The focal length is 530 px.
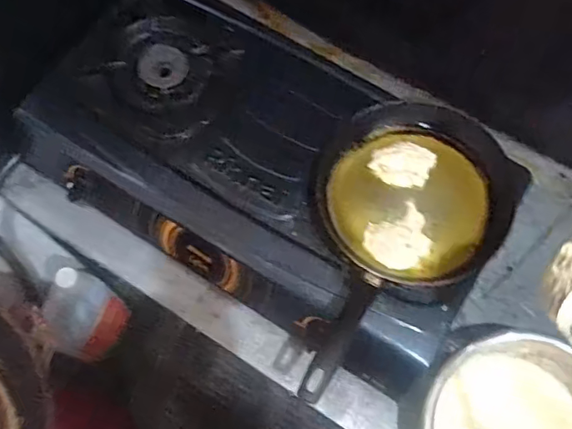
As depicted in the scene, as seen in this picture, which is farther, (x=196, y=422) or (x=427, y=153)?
(x=196, y=422)

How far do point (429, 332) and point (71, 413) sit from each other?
1009mm

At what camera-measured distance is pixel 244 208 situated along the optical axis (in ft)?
2.455

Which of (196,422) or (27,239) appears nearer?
(27,239)

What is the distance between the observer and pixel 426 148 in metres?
0.719

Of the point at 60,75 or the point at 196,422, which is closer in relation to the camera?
the point at 60,75

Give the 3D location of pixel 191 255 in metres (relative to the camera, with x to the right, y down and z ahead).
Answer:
(-0.139, 0.063, 0.777)

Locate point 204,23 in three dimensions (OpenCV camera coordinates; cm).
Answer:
(-12.0, -27.8, 82.2)

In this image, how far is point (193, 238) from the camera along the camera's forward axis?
0.759 meters

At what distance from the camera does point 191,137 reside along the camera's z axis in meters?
0.805

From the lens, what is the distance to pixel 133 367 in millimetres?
1352

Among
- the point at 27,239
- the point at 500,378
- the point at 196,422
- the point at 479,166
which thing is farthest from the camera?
the point at 196,422

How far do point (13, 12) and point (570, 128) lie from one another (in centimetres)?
88.2

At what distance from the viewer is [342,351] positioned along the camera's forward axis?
572mm

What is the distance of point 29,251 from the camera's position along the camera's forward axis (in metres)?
1.176

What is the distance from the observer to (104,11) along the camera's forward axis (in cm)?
82.5

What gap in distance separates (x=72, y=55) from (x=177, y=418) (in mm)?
928

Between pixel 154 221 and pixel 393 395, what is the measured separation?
42.6 centimetres

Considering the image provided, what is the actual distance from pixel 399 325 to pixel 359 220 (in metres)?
0.148

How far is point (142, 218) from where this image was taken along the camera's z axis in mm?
784

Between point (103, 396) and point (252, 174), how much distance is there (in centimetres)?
87.7

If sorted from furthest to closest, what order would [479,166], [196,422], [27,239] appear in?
[196,422] > [27,239] > [479,166]

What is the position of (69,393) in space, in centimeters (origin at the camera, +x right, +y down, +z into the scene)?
(-54.0, 44.9, 128.6)
